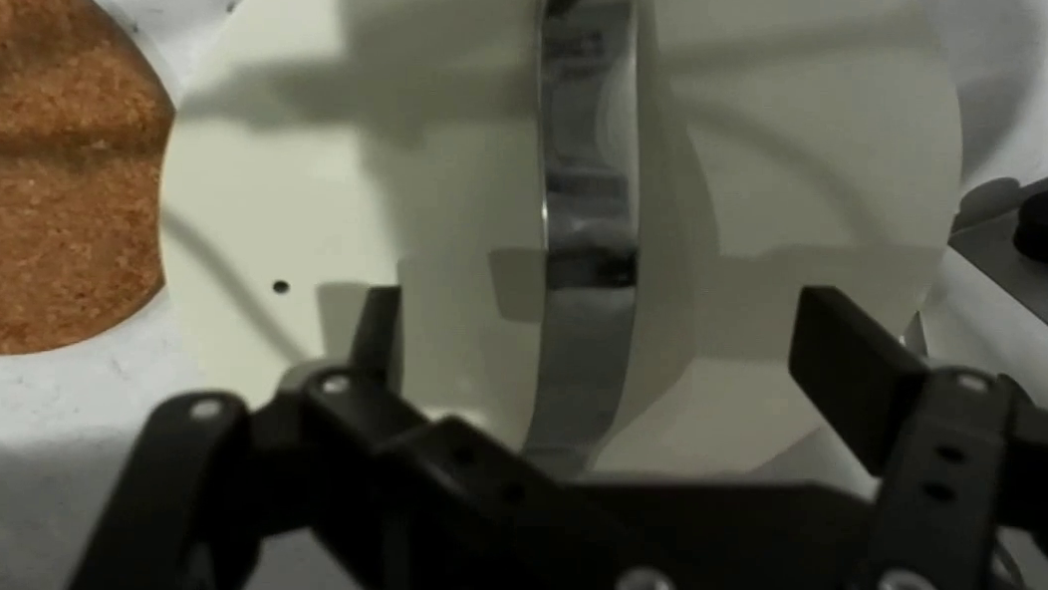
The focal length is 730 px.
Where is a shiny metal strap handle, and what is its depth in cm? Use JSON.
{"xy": [590, 141], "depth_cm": 14.9}
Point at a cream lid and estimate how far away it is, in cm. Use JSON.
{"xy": [432, 201], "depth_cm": 17.4}
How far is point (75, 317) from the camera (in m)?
0.304
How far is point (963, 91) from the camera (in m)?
0.291
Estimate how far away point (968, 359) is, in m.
0.289
